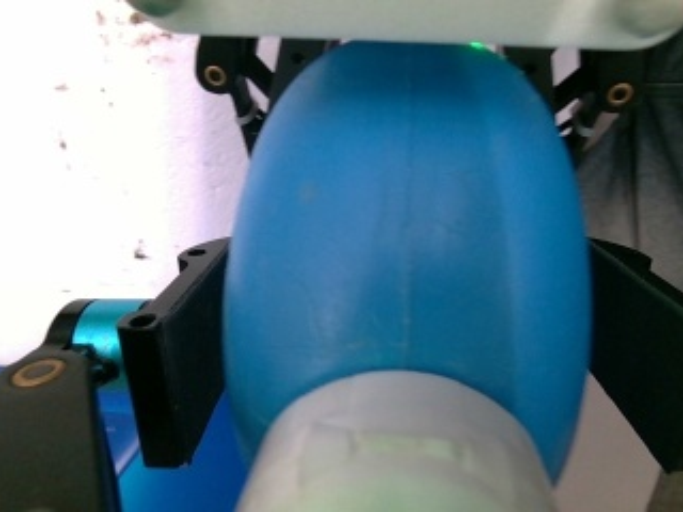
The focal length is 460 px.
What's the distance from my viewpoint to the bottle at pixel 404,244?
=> 2.3 in
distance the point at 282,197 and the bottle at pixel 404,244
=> 0.7 in
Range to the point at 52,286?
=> 12.0 in
